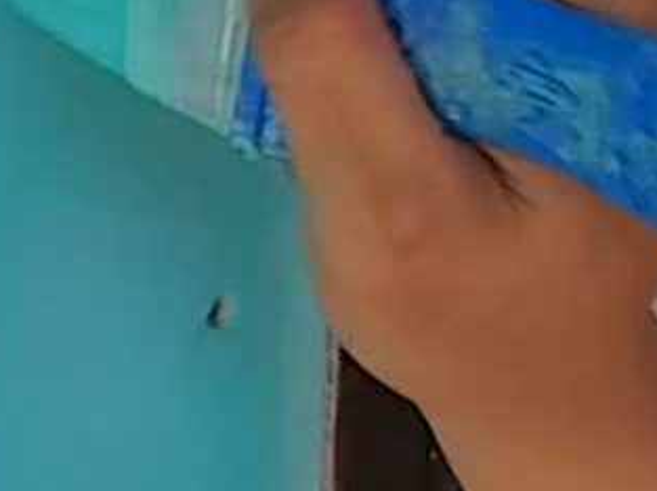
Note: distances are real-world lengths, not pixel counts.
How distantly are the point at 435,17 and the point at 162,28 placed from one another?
63 mm

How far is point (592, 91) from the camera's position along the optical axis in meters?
0.176

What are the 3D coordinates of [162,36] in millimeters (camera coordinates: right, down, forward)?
(-30, -38, 237)

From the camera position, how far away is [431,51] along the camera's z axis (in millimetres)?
196

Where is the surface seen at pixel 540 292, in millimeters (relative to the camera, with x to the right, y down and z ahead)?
(33, 7, 200)

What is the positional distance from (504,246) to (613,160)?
2.6 cm

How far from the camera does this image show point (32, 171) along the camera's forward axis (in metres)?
0.302

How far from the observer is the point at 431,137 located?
0.632 feet

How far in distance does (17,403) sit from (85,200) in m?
0.063

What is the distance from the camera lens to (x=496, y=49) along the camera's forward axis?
187 mm

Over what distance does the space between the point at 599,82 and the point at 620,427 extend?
84 mm

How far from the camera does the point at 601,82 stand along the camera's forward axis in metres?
0.175

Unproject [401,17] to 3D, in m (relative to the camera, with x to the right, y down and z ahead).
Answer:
(0.011, -0.035, 0.199)

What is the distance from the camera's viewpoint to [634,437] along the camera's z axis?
0.788ft

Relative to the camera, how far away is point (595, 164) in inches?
7.01

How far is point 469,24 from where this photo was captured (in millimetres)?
189
